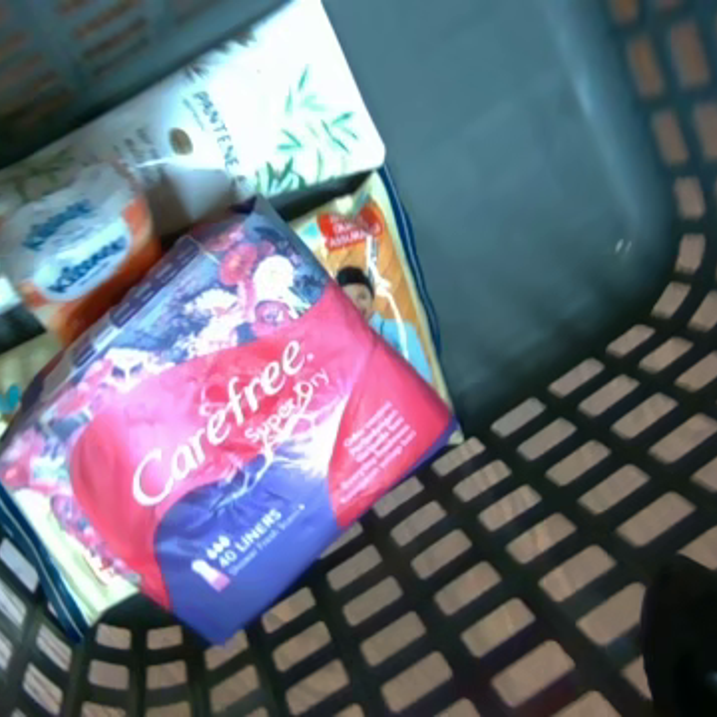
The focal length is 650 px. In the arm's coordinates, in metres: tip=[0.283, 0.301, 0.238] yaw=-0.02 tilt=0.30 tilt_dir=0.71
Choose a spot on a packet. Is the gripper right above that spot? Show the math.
Packet: at (230, 419)
Where the gripper would land: (202, 363)
Offset right in the picture ≈ 0.008 m
Offset up in the picture ≈ -0.020 m
Picture right, in the arm's axes = (cos(yaw), sin(yaw)) = (cos(-0.02), sin(-0.02)) = (1.000, -0.020)
Picture up, in the arm's axes = (-sin(yaw), cos(yaw)) = (0.020, 1.000)
Move = offset right · picture right + offset up · picture up = 0.008 · (1.000, -0.020) + (-0.020) · (0.020, 1.000) = (0.008, -0.020) m
Target = tip + move = (0.283, 0.301) + (0.008, -0.020) = (0.291, 0.281) m
Length of the move = √(0.008² + (-0.020)²) = 0.022 m
Lined up (within 0.02 m)? 0.022 ≥ 0.02, so no
